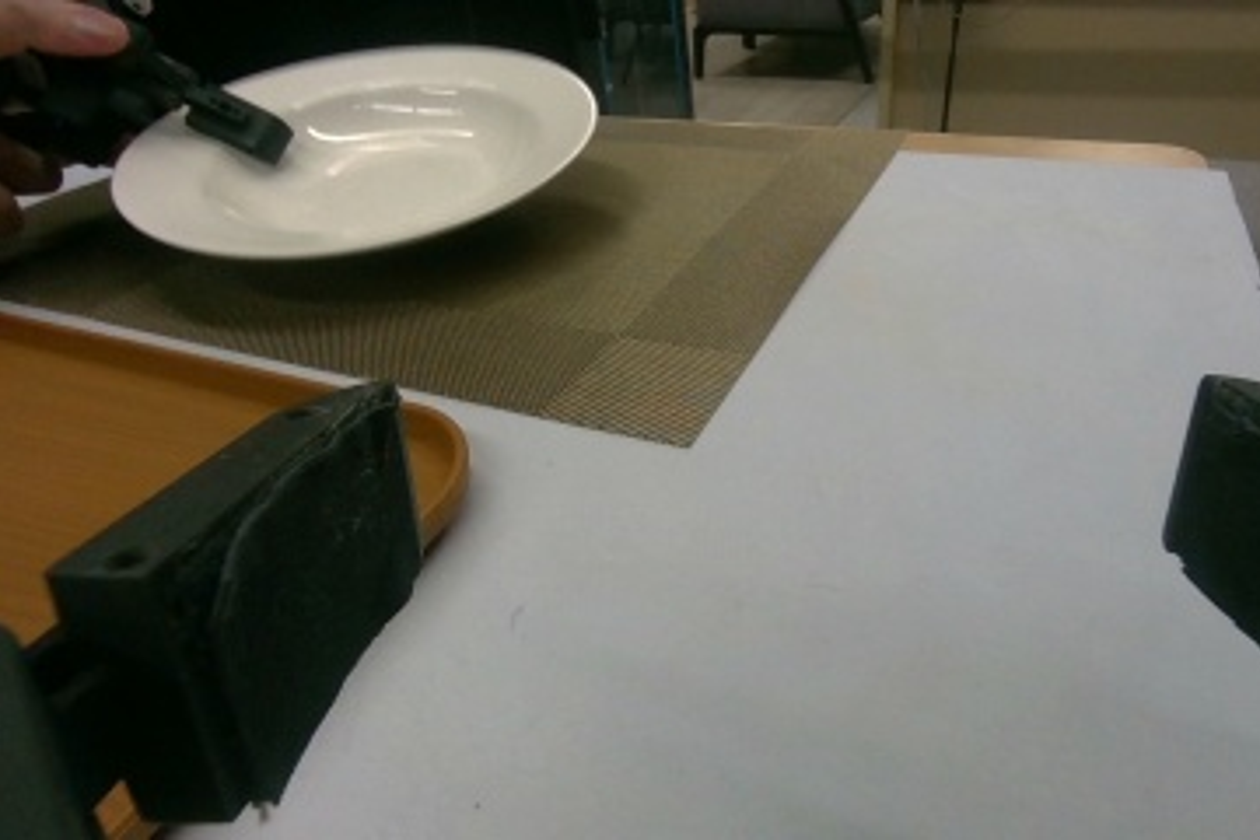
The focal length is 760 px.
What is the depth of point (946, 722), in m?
0.147
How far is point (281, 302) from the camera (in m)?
0.317
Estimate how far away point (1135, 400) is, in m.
0.223
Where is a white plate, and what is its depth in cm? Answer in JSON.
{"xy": [442, 131], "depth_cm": 43.0}
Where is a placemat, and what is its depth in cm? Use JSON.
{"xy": [582, 313], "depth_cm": 29.0}
